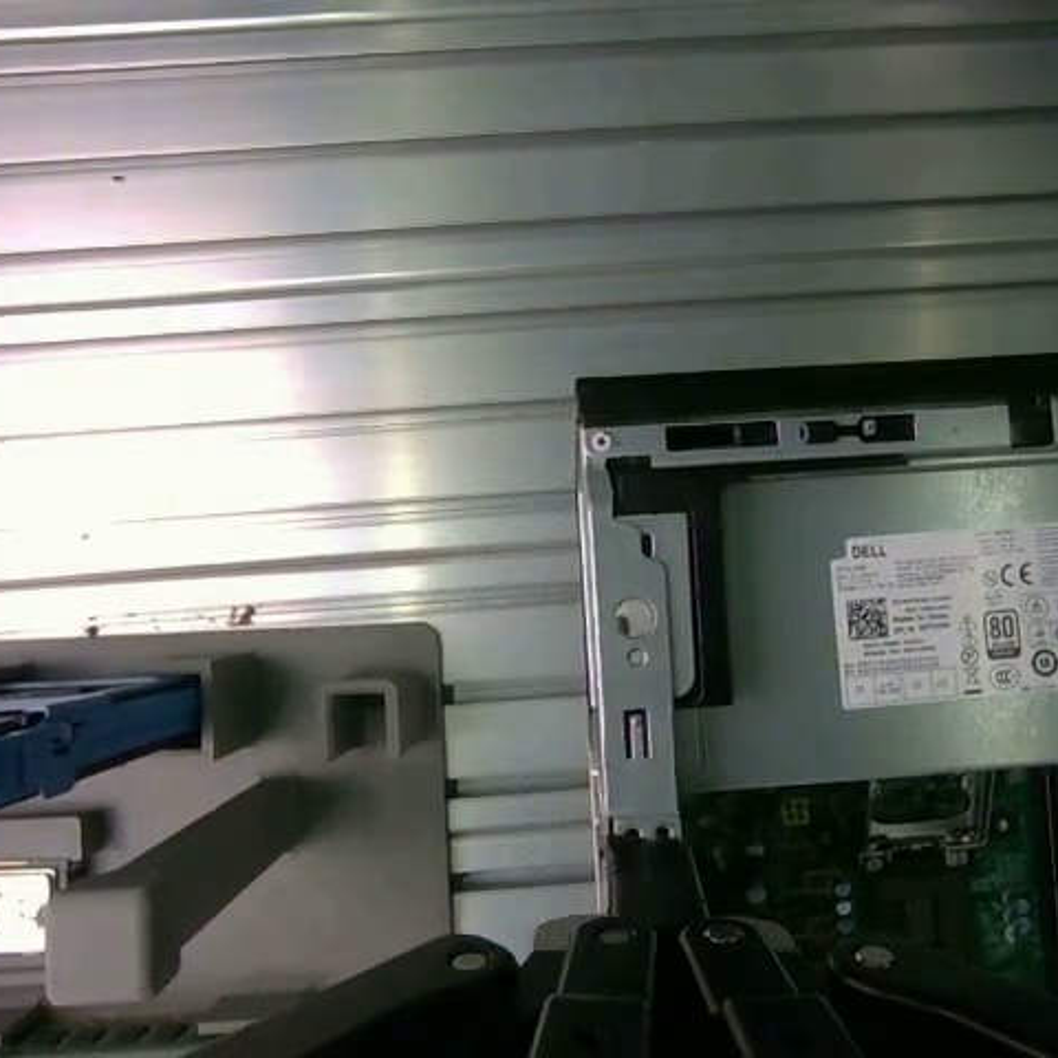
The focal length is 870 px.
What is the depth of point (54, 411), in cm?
37.2
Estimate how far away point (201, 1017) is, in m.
0.342
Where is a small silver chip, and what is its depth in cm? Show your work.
Pixel: (14, 893)
Edge pixels: (13, 867), (13, 953)
Size in the image = 953 - 867 = 86 px
Real size: about 3.4 cm
Distance = focal length * real size / size in the image = 870 * 3.4 / 86 = 34.4 cm
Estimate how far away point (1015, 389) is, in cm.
21.1
